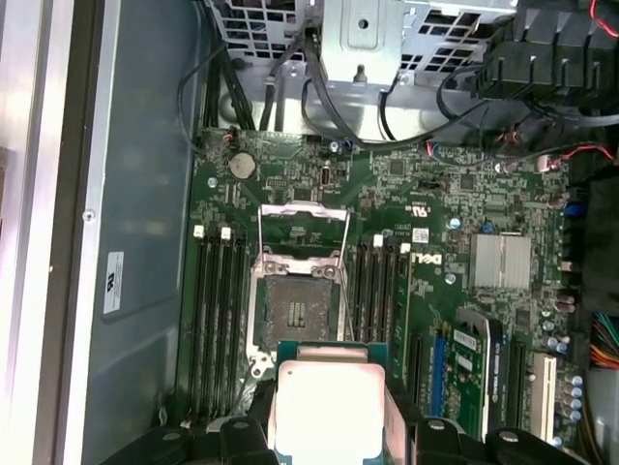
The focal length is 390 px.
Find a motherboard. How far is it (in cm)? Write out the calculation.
Position in the image: (321, 241)
Edges: (185, 271), (573, 300)
Span in the image = sqrt((573 - 185)**2 + (300 - 271)**2) = 389 px
Real span ~ 30.4 cm
Depth = focal length * real span / span in the image = 390 * 30.4 / 389 = 30.5 cm
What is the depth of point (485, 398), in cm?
23.4
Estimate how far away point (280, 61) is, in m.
0.309
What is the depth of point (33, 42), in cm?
32.4
